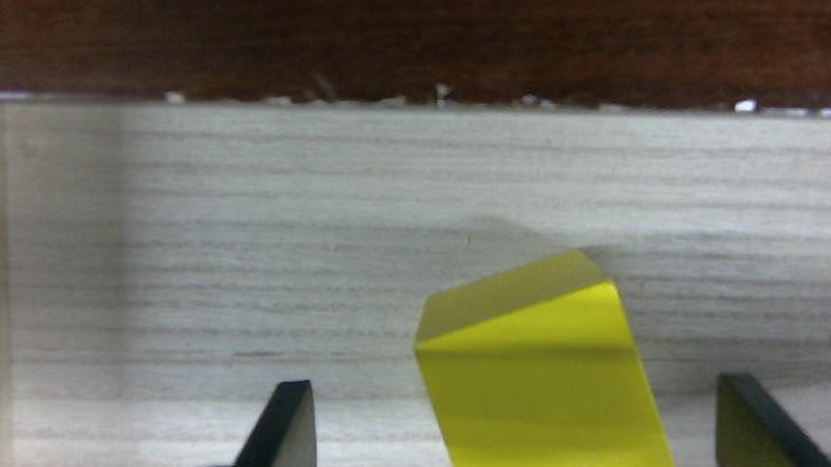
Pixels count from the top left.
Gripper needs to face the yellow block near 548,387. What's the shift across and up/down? right: 0.7 centimetres; up: 1.0 centimetres
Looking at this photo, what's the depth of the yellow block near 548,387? 14.1 centimetres
